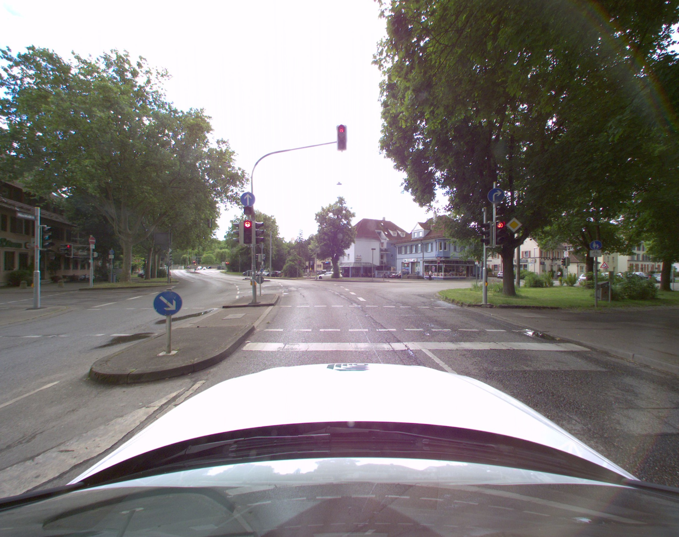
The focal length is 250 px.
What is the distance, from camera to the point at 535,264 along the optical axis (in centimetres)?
5034

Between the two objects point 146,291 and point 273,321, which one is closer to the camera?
point 273,321

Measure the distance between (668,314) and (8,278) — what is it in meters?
41.4

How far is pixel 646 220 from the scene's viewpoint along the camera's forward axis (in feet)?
51.1

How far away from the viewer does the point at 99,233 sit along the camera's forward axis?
26632mm

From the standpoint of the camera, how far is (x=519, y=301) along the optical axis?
39.3 ft

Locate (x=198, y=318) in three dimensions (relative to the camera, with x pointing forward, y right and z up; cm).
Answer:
(813, -468, -162)

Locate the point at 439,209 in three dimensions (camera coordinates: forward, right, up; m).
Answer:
(16.66, 6.22, 3.74)

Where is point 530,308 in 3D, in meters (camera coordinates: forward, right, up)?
(10.34, 7.57, -1.66)

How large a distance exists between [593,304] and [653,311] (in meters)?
1.77

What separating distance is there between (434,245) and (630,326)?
128 feet

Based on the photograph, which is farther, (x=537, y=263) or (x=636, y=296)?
(x=537, y=263)

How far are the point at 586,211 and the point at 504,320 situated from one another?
550cm

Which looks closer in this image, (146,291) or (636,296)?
(636,296)

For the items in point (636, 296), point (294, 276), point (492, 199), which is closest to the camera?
point (492, 199)

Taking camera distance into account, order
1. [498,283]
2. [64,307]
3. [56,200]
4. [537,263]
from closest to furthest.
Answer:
[64,307] < [498,283] < [56,200] < [537,263]

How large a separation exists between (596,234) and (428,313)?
24260 millimetres

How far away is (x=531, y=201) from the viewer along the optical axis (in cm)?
1191

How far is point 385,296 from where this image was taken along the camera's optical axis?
14.1 meters

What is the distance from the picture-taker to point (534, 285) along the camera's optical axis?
2529 cm

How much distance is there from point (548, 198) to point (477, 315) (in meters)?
7.90

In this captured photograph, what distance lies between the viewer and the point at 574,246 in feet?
81.5

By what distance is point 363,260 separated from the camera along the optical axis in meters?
57.5
